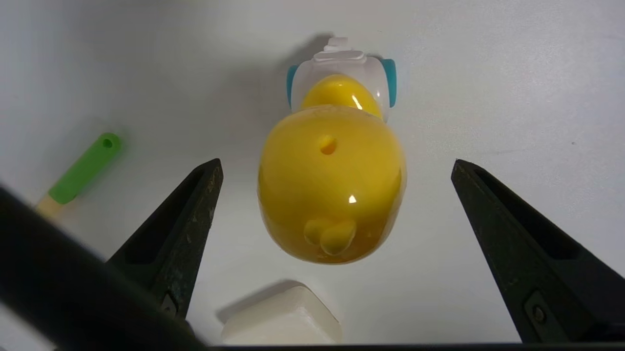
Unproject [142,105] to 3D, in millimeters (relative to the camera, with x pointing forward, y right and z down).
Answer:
(207, -112, -48)

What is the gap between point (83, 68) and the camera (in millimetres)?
202

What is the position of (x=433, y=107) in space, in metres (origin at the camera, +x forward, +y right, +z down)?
(0.183, 0.071, -0.041)

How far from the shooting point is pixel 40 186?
0.248 m

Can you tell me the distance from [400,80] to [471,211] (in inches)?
3.84

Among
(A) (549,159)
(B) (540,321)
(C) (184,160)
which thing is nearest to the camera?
(B) (540,321)

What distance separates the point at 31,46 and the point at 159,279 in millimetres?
225

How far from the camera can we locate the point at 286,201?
3.26 inches

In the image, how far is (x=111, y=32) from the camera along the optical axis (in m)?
0.190

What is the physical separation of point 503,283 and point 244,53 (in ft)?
0.556

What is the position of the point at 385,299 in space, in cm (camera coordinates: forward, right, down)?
(24.6, 5.7, 9.5)

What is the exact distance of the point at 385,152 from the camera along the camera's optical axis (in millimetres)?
86

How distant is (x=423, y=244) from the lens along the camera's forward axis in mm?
221

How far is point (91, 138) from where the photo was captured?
0.224m

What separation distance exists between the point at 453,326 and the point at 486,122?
0.165 meters

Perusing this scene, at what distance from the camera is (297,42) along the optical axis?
0.585ft

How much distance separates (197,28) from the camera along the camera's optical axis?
7.19 inches

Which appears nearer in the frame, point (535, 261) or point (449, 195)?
point (535, 261)

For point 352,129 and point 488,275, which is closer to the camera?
point 352,129

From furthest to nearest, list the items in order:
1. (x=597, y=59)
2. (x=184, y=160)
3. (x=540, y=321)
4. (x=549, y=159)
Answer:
(x=184, y=160)
(x=549, y=159)
(x=597, y=59)
(x=540, y=321)

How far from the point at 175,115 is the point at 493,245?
0.635ft

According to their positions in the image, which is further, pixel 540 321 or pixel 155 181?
pixel 155 181

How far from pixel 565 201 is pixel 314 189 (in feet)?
0.641
